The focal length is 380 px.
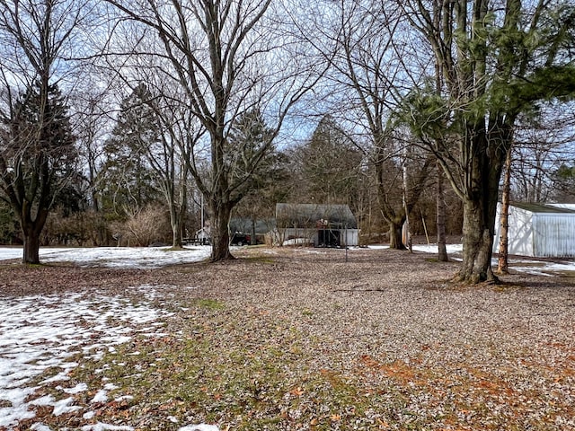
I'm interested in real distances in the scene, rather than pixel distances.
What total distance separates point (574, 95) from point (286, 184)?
2645 cm

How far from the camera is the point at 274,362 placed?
11.4 ft

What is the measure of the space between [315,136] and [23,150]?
7554mm

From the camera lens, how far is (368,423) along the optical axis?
2.40m

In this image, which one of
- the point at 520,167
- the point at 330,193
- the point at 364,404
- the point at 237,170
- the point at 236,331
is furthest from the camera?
the point at 330,193

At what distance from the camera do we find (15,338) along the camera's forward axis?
163 inches

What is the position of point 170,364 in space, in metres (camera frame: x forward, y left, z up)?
(3.43, 1.05, -1.34)

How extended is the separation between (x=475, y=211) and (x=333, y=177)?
4.06 m

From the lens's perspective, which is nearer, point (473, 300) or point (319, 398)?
point (319, 398)

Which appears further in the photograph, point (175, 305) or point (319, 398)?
point (175, 305)

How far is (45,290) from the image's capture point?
7.35 meters

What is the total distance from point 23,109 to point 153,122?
3852 mm

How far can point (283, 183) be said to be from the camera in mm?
30969

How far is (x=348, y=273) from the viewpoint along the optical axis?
9.98m

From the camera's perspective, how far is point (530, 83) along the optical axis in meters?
4.48

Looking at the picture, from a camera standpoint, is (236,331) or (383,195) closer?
(236,331)

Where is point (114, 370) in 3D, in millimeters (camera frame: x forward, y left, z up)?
(3279, 1488, -1333)

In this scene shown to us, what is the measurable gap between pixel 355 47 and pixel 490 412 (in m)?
6.36

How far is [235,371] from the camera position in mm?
3254

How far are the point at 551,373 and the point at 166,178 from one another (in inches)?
786

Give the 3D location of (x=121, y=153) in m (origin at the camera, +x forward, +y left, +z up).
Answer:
(15.54, 6.76, 2.55)

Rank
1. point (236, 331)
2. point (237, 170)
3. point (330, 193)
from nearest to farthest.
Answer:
point (236, 331), point (237, 170), point (330, 193)

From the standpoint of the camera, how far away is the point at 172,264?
12477 millimetres
